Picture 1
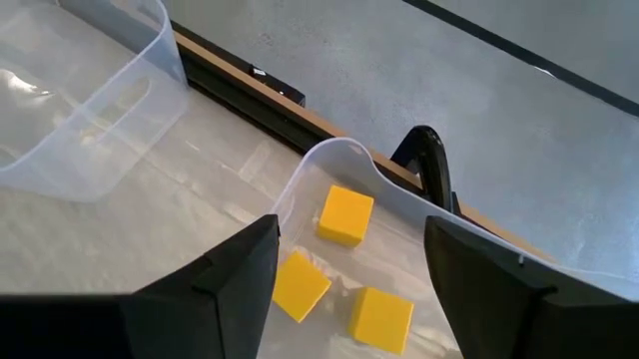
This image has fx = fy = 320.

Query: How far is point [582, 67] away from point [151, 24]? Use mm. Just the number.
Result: 1745
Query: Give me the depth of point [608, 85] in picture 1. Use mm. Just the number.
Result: 1367
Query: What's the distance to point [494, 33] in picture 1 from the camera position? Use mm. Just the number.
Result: 1426
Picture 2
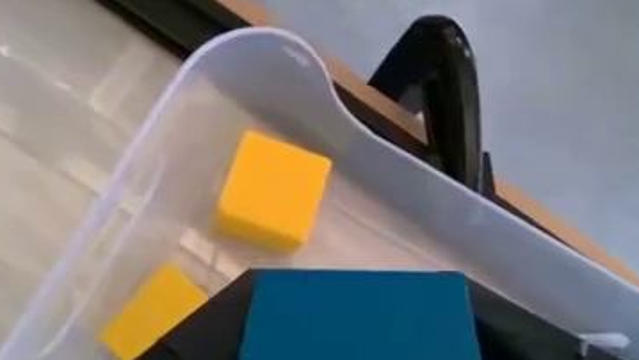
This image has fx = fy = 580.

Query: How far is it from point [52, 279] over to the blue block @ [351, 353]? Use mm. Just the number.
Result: 152
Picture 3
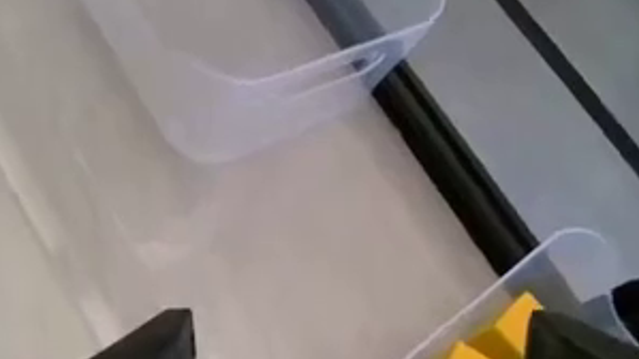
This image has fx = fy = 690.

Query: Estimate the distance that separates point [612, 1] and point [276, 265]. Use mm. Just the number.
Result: 1912
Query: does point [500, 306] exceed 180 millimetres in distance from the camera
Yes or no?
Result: yes
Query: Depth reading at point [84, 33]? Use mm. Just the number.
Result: 366
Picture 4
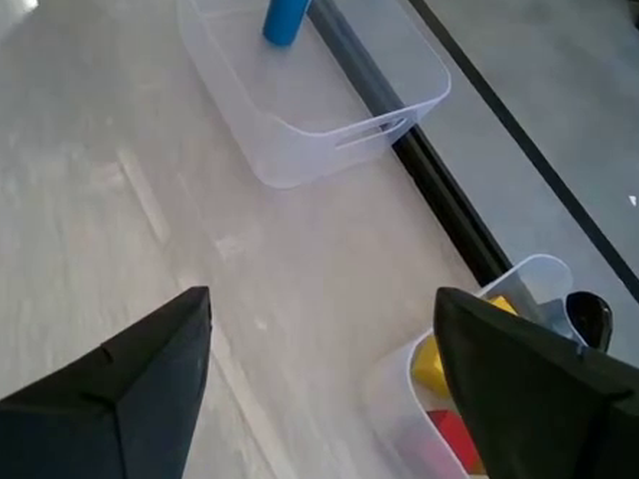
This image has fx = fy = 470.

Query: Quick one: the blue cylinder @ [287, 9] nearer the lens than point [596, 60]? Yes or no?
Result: yes
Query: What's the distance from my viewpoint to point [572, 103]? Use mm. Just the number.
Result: 1939
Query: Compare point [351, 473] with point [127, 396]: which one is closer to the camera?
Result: point [127, 396]
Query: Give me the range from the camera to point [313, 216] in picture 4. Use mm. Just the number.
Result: 346
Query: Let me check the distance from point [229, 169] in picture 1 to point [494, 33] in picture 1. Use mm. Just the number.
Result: 1584
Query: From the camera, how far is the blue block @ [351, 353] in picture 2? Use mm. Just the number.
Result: 74
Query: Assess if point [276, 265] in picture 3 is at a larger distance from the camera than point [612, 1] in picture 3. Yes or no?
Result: no
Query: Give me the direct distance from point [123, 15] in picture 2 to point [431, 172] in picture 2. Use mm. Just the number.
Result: 133
